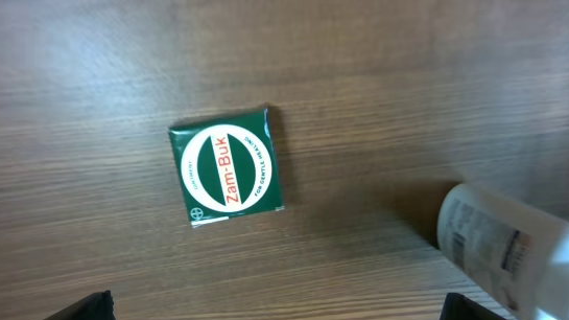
| the dark green box @ (221, 145) breadth | 0.061 meters |
| distance from camera to the bottle @ (525, 254) | 0.172 meters |
| straight-line distance the dark green box @ (221, 145) to the bottle @ (525, 254) | 0.176 meters |
| the dark green box @ (221, 145) depth estimate | 0.208 meters |
